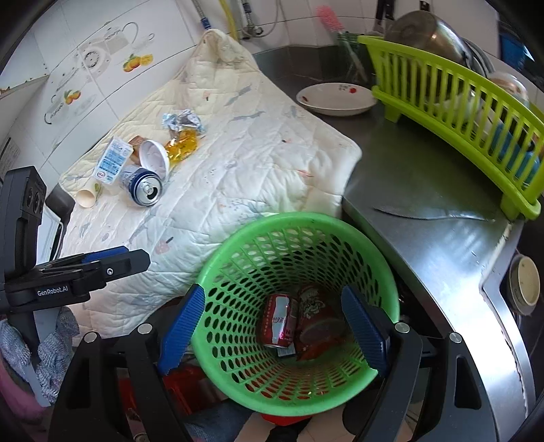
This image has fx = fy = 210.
The width across the red drink can at 278,327 works out to 65 millimeters.
Judging by eye, the cloth at 265,157 is 325 millimeters from the camera.
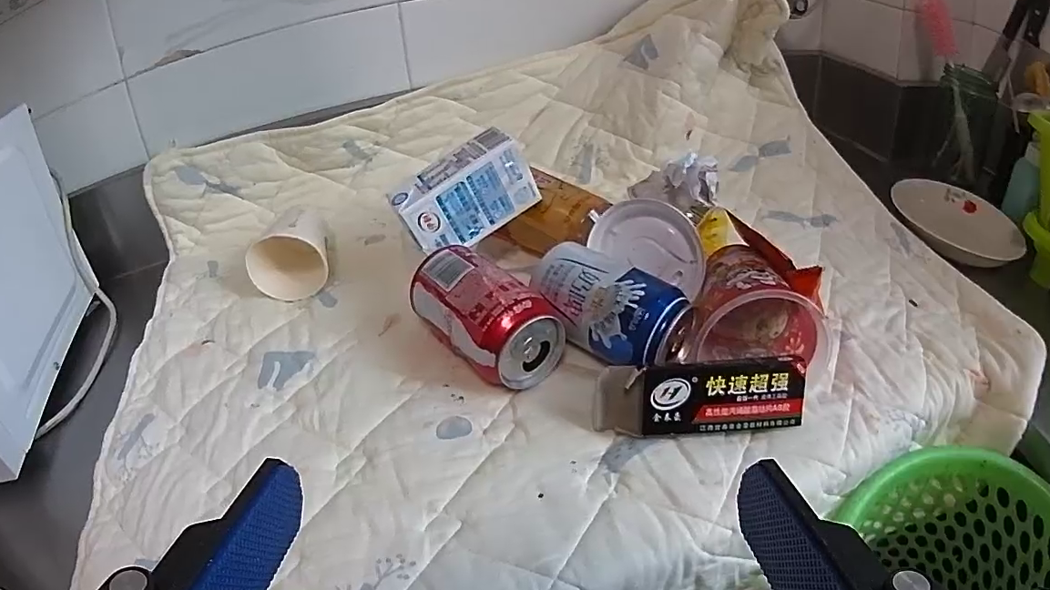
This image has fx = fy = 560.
The width across the red can at 487,314 works out to 64 millimeters.
Judging by eye, the red can at 487,314 is 350 millimeters from the camera.
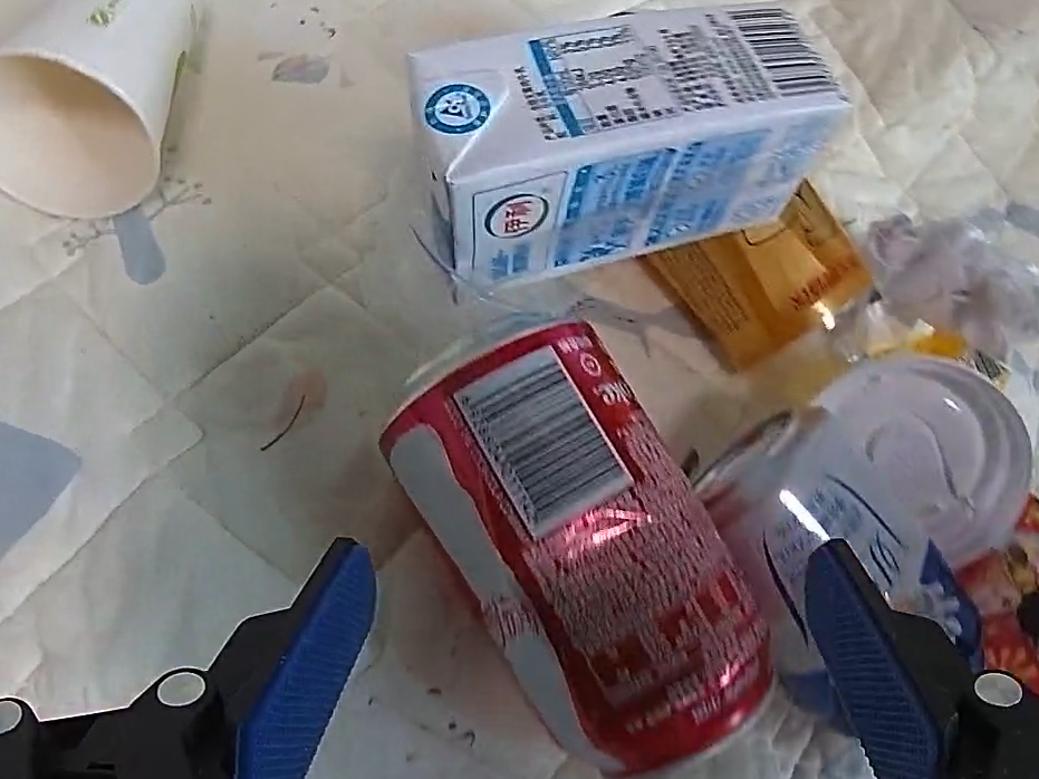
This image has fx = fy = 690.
Judging by eye, the milk carton at 637,133 is 145 millimeters from the camera.
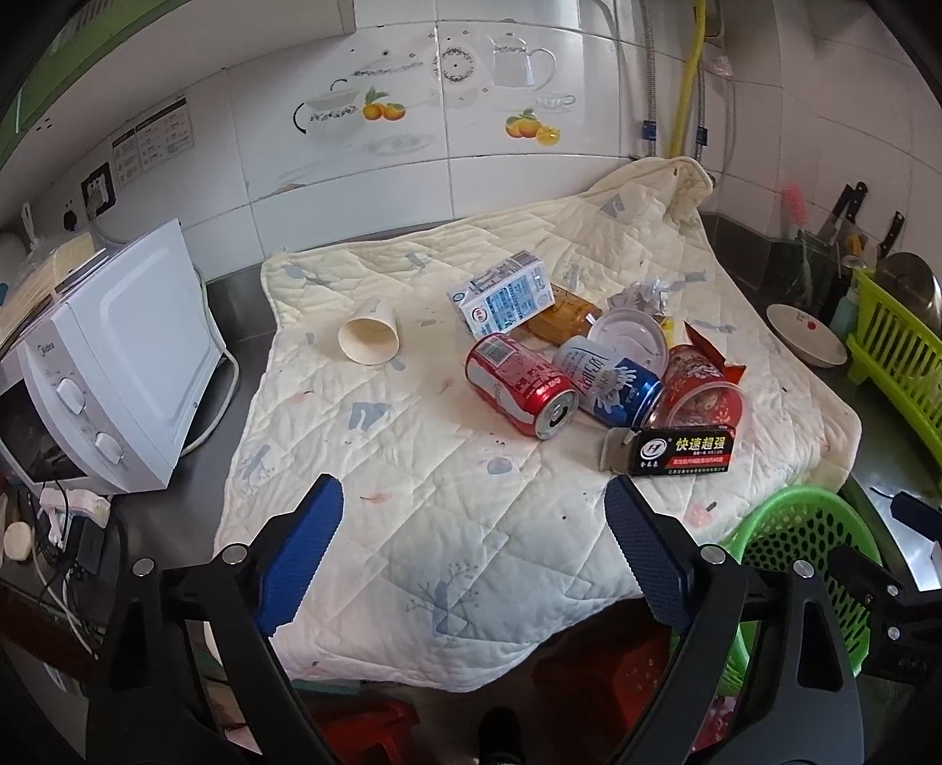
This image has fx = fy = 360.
Judging by eye, the cream quilted cloth at 472,543 is 264 millimeters from the camera.
